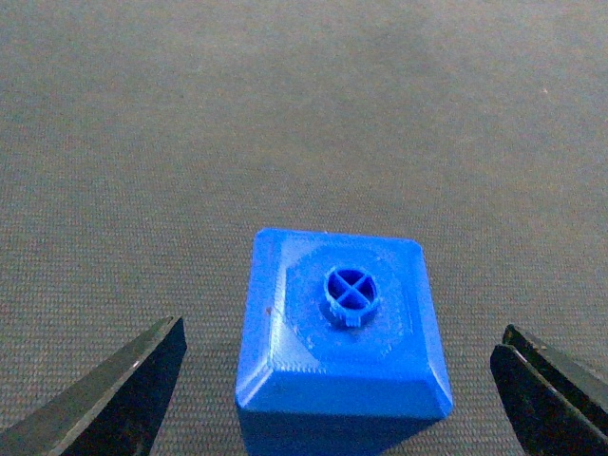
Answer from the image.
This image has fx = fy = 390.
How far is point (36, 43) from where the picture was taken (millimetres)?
Looks like 291 millimetres.
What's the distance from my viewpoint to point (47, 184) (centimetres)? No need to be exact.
Looks like 20 centimetres.
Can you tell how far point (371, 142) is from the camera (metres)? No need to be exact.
0.25 metres.
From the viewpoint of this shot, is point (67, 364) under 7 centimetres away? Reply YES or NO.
NO
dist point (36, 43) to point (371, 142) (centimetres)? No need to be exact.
Looks like 27 centimetres.
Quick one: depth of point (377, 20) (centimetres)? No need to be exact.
About 39 centimetres.
